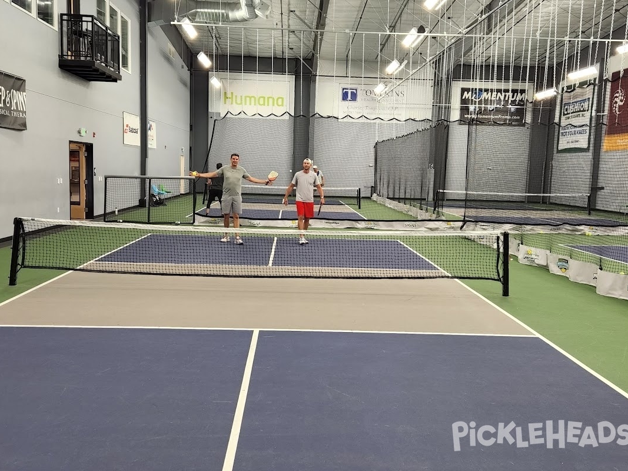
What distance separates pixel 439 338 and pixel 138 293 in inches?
155

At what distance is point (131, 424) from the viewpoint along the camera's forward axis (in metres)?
3.47

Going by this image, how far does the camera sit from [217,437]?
3346 mm

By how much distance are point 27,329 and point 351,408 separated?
3.56 metres

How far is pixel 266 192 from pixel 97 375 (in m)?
24.7

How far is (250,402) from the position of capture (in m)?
3.83

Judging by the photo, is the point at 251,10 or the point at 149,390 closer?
the point at 149,390

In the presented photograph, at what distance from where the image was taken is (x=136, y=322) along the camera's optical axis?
5644 millimetres

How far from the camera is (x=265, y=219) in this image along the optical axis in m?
13.4

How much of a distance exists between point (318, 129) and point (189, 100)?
23.3 feet

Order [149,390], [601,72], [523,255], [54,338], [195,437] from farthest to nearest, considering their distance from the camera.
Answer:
[601,72] > [523,255] > [54,338] > [149,390] > [195,437]

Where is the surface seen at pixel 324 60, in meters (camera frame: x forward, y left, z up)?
(28.51, -0.58, 9.54)

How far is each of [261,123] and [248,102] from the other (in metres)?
1.42

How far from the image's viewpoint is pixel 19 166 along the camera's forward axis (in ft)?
36.5

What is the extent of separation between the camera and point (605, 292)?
24.7 ft

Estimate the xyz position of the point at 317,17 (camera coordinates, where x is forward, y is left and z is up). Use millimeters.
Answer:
(20267, -135, 8456)

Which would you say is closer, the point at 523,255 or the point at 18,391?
the point at 18,391

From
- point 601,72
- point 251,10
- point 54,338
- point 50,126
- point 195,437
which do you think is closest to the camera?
point 195,437

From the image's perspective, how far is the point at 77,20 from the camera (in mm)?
12856

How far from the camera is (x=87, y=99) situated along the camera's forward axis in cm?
1460

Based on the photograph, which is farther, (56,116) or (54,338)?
(56,116)

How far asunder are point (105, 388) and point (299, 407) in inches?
59.7

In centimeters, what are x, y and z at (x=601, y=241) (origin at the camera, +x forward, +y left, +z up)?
(1327, -729, -14)
